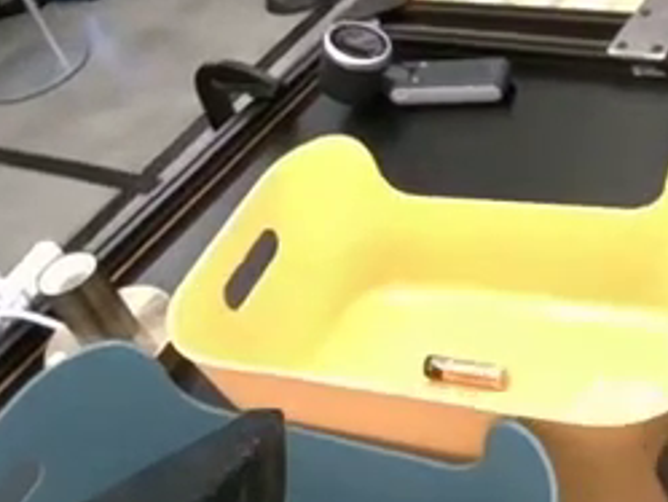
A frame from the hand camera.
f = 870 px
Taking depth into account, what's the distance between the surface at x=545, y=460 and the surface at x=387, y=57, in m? Straight line: 0.510 m.
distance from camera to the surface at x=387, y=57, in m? 0.783 m, roughly.
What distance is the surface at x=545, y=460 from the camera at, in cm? Somewhere near 34.3 cm.
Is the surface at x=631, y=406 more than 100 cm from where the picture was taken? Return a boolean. False
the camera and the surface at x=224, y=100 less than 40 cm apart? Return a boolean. False
